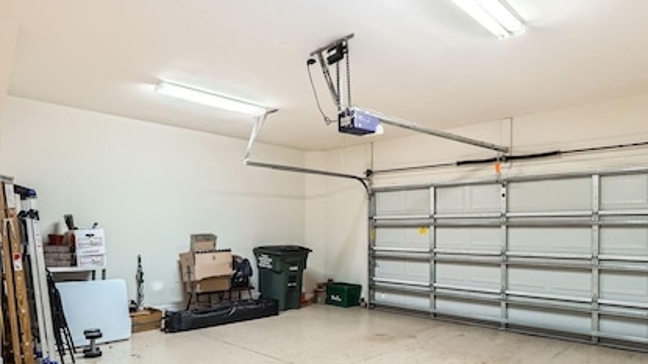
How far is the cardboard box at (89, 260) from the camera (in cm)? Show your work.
Opposite edges: (75, 259), (106, 260)
True size ≈ 35.7 cm
Size in the image = √((106 - 75)² + (260 - 259)²) = 31 px
Focal length ≈ 430 px
Depth = focal length · true size / size in the image = 430 · 35.7 / 31 = 495.2 cm
